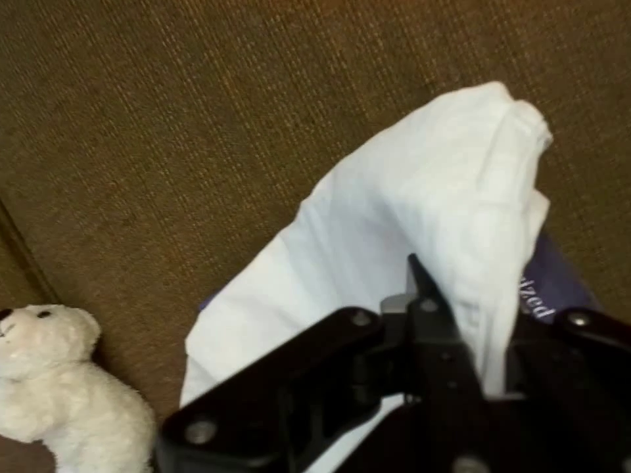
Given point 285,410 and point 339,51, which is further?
point 339,51

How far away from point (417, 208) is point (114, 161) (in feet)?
0.94

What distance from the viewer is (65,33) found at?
35.6cm

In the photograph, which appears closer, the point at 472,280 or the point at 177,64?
the point at 472,280

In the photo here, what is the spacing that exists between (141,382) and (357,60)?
0.31 metres

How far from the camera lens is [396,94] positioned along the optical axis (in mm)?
294

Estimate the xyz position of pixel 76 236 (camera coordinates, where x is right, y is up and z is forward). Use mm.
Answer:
(-187, 0, 393)

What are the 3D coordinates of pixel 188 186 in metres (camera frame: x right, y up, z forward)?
(-0.090, 0.035, 0.350)

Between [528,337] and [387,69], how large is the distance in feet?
0.74

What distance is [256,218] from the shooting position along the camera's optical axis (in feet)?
1.11

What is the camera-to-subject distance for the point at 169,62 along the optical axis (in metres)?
0.34

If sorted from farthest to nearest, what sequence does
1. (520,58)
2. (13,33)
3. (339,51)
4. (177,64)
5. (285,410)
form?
(13,33)
(177,64)
(339,51)
(520,58)
(285,410)

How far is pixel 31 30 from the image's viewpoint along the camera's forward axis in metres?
0.36

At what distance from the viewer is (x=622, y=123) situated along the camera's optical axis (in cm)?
25.9

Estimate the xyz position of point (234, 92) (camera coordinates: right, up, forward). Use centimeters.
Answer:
(-5.4, 9.6, 32.5)

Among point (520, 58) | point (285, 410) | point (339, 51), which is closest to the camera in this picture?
point (285, 410)

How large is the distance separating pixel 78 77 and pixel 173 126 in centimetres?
8.2

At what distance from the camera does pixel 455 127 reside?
15.0 centimetres

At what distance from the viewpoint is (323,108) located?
309mm

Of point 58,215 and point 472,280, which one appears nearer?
point 472,280

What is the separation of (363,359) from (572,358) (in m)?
0.05

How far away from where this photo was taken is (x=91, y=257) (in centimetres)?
39.4

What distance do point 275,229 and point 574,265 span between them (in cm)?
19.3
